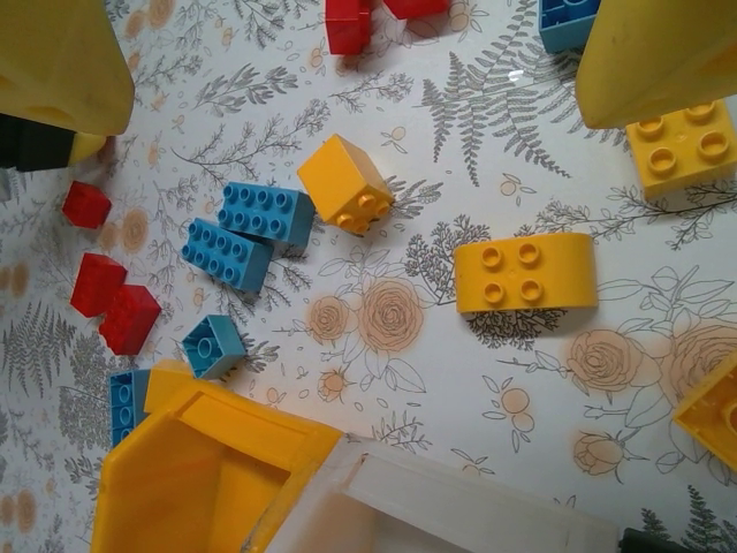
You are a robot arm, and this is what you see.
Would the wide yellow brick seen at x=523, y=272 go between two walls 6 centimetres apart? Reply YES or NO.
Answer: YES
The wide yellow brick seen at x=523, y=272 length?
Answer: approximately 6.0 centimetres
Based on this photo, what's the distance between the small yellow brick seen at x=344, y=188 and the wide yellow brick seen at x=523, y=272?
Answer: approximately 9.9 centimetres
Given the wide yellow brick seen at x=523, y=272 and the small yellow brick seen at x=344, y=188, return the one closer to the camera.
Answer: the wide yellow brick
